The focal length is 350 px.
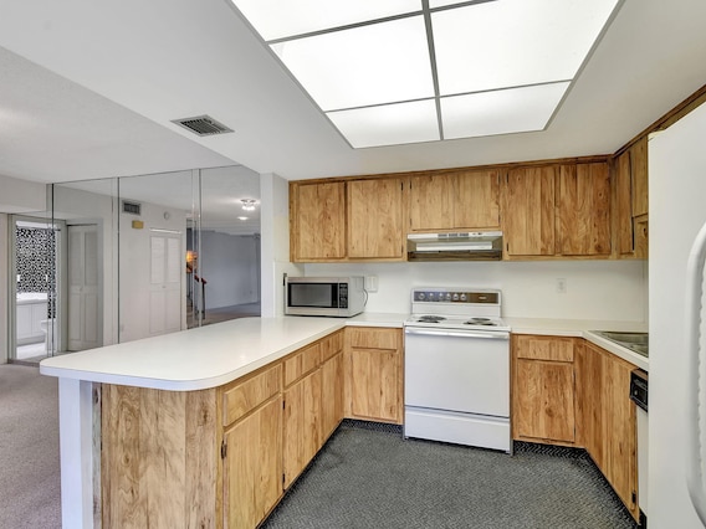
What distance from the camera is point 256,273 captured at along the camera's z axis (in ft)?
10.8

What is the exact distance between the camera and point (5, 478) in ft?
6.97

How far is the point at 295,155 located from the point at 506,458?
2621 mm

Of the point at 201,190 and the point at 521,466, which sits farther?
the point at 201,190

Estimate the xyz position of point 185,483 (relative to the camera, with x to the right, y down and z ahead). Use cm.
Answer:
(-67, 88, 140)

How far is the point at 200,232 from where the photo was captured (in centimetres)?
372

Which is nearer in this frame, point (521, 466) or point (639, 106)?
point (639, 106)

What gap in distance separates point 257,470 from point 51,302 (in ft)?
14.8

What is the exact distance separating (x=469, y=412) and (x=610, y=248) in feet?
5.29

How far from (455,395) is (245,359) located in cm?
165

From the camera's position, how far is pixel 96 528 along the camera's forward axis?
1.55 meters

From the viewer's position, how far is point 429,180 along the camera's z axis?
9.85 feet

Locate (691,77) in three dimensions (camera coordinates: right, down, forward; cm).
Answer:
(151, -84, 159)

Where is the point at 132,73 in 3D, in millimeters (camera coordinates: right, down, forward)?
(-944, -816, 1494)

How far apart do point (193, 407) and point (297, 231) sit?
6.96 ft

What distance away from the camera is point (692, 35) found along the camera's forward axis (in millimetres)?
1301

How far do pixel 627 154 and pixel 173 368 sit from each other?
119 inches

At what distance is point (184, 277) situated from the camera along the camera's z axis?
3905mm

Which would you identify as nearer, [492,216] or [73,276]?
[492,216]

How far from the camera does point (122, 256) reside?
4.28m

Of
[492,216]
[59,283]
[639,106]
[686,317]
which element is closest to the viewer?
[686,317]

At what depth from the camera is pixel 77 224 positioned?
4511 millimetres

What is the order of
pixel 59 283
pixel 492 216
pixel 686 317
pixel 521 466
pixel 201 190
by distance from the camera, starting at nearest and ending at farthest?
1. pixel 686 317
2. pixel 521 466
3. pixel 492 216
4. pixel 201 190
5. pixel 59 283
